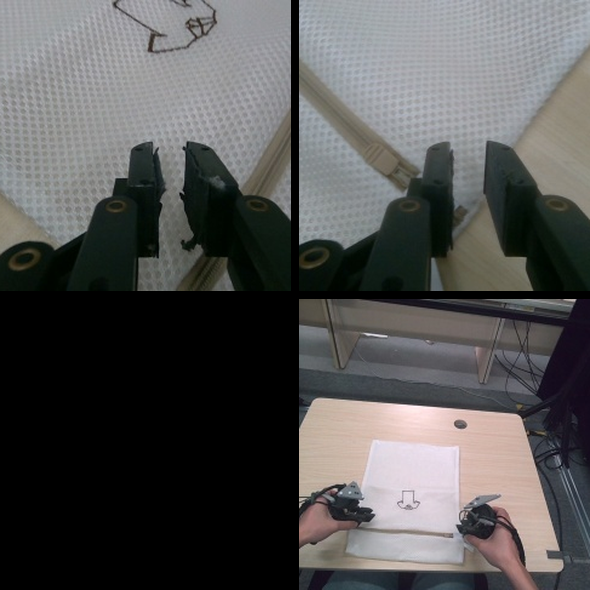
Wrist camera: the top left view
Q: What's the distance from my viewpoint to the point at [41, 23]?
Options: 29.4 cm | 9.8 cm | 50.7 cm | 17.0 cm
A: 17.0 cm
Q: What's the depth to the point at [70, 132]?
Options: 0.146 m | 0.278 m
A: 0.146 m
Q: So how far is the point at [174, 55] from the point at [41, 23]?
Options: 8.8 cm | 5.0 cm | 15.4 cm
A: 8.8 cm
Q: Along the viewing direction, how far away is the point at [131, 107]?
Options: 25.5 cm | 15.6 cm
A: 15.6 cm
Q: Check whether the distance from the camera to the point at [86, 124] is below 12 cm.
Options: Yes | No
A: No
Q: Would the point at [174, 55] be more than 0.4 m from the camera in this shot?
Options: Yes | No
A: No
